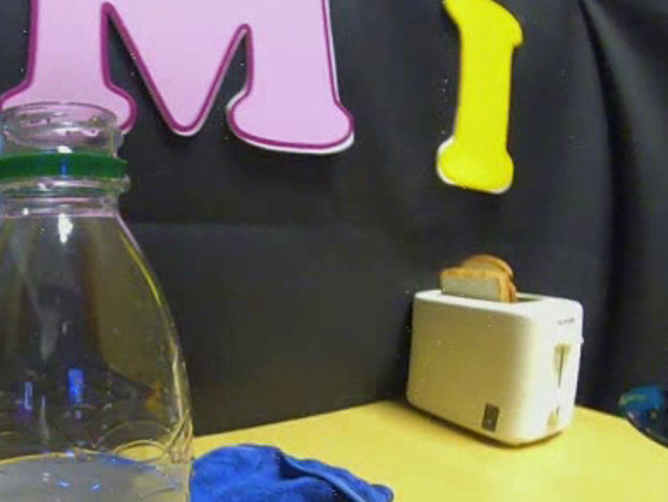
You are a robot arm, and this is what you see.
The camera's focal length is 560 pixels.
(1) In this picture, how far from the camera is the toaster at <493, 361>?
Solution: Approx. 58.7 cm.
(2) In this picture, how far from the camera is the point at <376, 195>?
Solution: Approx. 60.7 cm.
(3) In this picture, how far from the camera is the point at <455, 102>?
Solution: Approx. 67.2 cm.
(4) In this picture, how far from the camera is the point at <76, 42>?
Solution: Approx. 37.5 cm.
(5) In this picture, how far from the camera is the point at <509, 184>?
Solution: Approx. 75.8 cm.
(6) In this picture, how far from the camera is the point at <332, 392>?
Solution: Approx. 63.4 cm.
